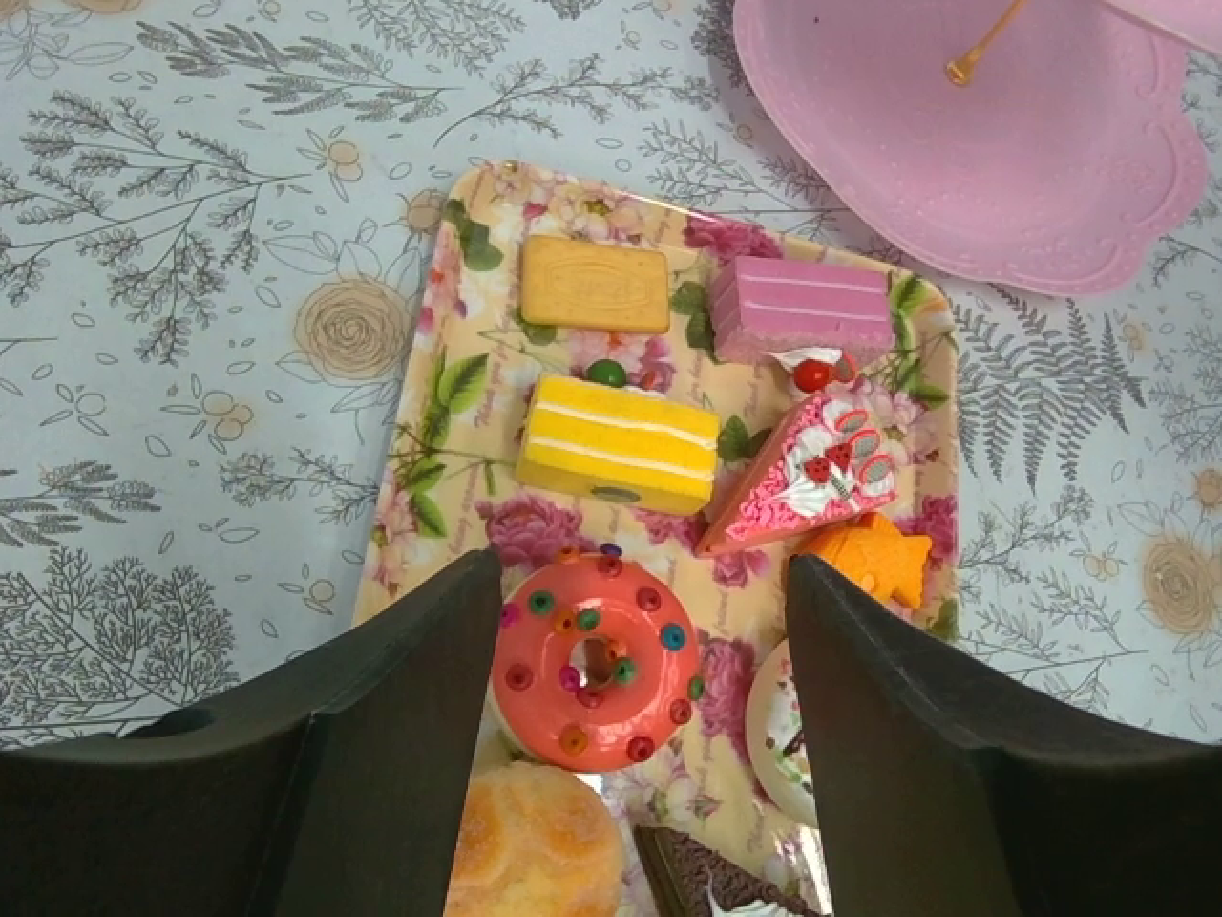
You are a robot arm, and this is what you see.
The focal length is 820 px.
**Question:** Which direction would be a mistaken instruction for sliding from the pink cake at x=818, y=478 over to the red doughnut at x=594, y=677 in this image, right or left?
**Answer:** right

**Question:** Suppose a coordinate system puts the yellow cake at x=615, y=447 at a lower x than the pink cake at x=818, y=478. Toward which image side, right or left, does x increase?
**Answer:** right

